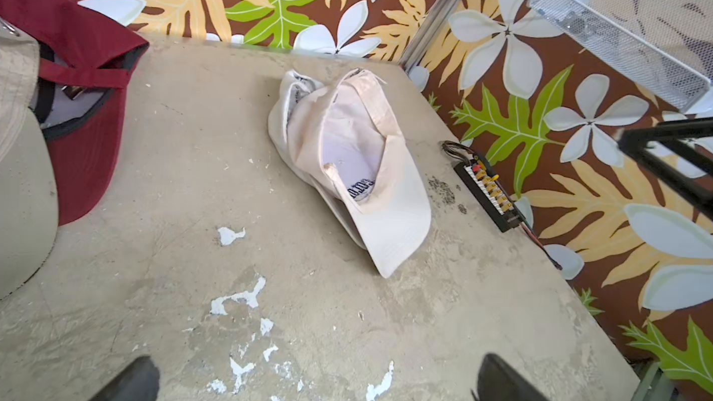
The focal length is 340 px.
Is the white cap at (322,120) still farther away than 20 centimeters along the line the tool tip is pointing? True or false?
true

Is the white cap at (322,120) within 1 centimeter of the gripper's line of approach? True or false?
false

